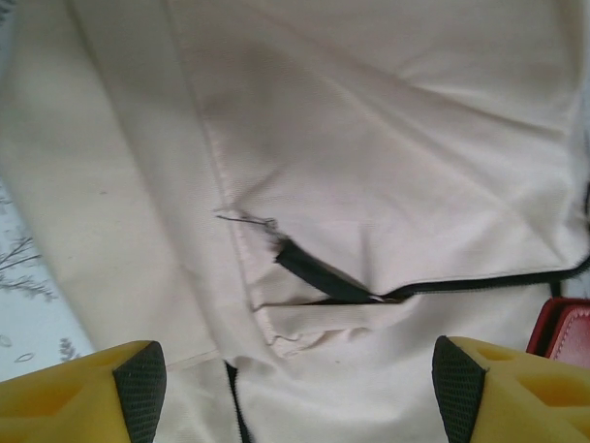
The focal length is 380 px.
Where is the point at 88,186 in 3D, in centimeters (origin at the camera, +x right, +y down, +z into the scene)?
(-9.1, -1.5, 16.5)

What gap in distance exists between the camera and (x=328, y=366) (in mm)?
203

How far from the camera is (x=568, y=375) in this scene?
7.0 cm

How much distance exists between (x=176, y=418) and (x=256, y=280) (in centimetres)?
10.1

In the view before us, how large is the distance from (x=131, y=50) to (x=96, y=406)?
4.94 inches

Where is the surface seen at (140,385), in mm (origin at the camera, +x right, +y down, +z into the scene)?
(-33, 35, 81)

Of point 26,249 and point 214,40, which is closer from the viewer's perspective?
point 214,40

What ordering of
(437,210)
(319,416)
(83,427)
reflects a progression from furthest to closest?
(319,416) → (437,210) → (83,427)

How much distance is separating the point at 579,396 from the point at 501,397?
0.58 inches

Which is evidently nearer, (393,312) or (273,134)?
(273,134)

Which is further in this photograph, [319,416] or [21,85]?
[319,416]

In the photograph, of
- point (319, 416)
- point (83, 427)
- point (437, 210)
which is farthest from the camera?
point (319, 416)

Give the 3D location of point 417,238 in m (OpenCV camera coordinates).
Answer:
(0.053, 0.008, 0.163)

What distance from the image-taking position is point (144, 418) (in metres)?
0.083

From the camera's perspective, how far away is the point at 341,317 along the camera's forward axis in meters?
0.169

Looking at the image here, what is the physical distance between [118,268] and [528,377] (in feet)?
0.546

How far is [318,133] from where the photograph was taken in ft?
0.477

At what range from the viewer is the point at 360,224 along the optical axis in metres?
0.158

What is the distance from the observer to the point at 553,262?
6.51 inches

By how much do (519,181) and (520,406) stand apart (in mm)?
122

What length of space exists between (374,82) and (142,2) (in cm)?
9.0

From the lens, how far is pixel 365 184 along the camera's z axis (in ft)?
0.504

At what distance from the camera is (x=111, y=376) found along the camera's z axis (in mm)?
72
